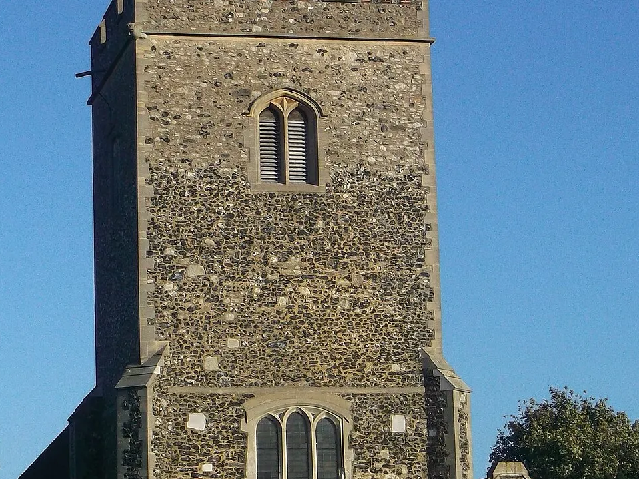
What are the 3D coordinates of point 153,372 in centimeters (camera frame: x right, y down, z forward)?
(-307, 247, 2968)

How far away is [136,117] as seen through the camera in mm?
31337

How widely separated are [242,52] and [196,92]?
1.25 meters

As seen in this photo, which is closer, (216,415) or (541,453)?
(216,415)

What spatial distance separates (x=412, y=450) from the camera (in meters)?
30.6

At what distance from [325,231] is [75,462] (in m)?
7.13

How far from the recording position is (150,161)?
3110 cm

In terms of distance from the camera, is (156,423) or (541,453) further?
(541,453)

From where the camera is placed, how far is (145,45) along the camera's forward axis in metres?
31.5

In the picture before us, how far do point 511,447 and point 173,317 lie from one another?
1547 inches

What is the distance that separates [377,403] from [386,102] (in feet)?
19.9

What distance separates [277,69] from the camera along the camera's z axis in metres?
31.9

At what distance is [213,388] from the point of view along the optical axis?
99.2ft

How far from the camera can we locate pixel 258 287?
30873 millimetres

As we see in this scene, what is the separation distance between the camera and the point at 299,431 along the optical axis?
3029 centimetres

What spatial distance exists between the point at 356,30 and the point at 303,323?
20.0 feet

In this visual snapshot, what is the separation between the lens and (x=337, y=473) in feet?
99.3

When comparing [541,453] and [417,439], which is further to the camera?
[541,453]

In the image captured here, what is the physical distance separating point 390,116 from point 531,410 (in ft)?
123

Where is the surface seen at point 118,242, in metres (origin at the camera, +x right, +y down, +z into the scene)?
(-4.12, 0.06, 32.74)

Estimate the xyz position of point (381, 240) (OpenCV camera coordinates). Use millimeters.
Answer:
(1204, 19, 31627)
